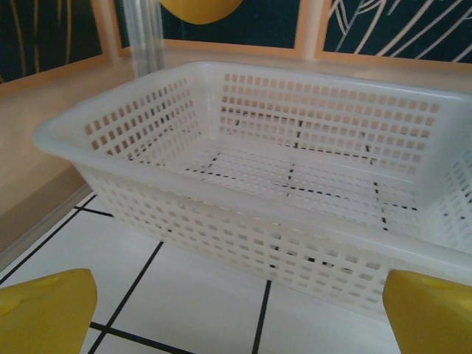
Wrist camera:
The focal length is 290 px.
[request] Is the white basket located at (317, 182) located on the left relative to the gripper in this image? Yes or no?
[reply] No.
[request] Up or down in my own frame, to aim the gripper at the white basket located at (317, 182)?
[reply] down
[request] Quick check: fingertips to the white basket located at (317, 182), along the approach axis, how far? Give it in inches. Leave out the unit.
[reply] 9.0
